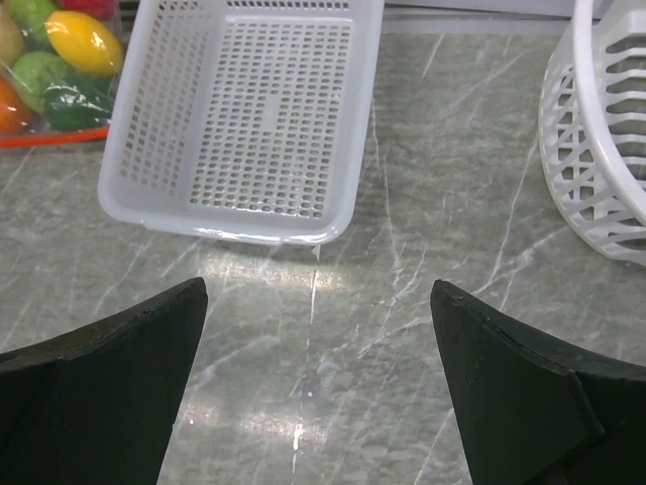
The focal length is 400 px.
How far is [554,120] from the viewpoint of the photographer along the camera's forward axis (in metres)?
0.419

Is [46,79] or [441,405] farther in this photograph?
[46,79]

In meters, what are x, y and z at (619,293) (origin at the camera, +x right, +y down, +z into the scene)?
(0.304, 0.056, 0.414)

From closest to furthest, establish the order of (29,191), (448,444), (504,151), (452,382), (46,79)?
1. (452,382)
2. (448,444)
3. (504,151)
4. (46,79)
5. (29,191)

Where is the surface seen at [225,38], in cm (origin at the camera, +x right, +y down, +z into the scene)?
(-14.3, -27.3, 53.5)

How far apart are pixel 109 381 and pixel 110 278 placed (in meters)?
0.472

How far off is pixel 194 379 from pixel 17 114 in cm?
42.0

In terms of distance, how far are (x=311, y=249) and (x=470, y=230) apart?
0.183 m

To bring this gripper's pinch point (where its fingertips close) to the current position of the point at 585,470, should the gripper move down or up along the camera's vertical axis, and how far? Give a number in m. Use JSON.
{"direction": "down", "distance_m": 0.019}

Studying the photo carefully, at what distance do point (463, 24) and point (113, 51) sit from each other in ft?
1.483

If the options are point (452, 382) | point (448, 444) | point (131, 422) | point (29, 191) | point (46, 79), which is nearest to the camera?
point (131, 422)

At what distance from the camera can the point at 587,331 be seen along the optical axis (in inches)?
16.19

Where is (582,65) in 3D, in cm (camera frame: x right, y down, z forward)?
(18.8, -13.1, 29.3)

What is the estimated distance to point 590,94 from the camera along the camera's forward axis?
29.0 cm

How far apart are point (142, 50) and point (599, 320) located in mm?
568

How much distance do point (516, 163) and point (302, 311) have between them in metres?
0.298

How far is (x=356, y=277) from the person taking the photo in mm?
454

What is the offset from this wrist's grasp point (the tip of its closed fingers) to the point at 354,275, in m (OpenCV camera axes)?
(0.033, 0.021, 0.305)

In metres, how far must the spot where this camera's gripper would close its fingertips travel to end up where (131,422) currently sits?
0.073

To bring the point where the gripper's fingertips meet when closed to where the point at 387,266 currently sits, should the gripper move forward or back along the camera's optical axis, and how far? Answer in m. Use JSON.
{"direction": "forward", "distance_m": 0.302}

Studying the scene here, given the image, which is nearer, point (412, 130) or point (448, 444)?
point (448, 444)

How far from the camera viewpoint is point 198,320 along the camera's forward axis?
143 mm

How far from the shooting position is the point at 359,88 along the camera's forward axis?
1.255ft

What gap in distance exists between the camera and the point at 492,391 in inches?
3.70

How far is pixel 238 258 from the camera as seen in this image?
47.9 cm

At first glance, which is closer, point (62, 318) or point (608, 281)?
point (608, 281)

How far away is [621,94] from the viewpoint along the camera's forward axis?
1.385 ft
